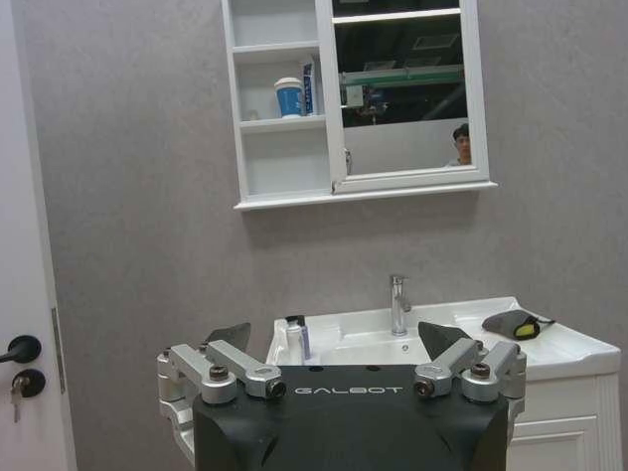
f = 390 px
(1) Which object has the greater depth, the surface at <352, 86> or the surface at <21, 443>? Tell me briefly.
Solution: Farther: the surface at <352, 86>
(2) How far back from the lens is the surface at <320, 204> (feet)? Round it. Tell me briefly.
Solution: Approximately 4ft.
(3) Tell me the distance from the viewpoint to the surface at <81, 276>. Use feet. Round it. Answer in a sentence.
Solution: The camera is 4ft from the surface at <81, 276>.
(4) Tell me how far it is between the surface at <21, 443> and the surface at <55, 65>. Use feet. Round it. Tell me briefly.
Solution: 4ft or so.
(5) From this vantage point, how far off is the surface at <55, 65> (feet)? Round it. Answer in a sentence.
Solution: It's about 4ft away.
